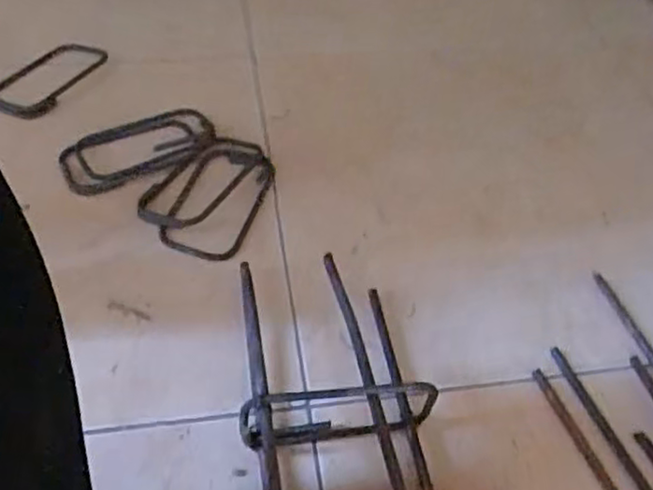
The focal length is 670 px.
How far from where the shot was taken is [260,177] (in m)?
0.69

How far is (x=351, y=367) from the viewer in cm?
56.6

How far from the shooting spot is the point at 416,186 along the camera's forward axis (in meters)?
0.69

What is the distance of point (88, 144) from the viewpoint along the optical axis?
2.367ft

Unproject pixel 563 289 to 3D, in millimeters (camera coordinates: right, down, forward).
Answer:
(226, 42, 633)

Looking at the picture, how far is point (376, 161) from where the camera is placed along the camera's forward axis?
27.79 inches

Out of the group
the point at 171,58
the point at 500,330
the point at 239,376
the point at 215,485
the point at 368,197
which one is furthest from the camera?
the point at 171,58

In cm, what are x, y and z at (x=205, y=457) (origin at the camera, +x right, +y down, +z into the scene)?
(-9.2, 16.1, 50.9)

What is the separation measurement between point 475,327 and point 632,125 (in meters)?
0.40

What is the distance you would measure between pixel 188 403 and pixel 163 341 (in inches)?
2.60

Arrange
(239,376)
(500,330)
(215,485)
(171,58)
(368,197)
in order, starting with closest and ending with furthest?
(215,485) → (239,376) → (500,330) → (368,197) → (171,58)

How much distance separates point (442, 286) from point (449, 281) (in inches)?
0.42

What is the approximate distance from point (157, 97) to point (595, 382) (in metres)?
0.62

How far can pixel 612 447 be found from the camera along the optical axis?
54.0cm

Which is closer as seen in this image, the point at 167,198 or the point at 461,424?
the point at 461,424

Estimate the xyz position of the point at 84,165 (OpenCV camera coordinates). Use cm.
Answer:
(-24.8, -8.2, 68.9)

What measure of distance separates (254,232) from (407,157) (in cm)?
18.7

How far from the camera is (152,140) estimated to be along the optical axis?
2.344 feet

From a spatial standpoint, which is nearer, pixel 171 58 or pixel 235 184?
pixel 235 184

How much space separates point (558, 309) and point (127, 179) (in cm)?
44.1

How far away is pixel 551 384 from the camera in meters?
0.58

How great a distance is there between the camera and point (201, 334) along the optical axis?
1.906 feet

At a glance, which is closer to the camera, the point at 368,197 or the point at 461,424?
the point at 461,424
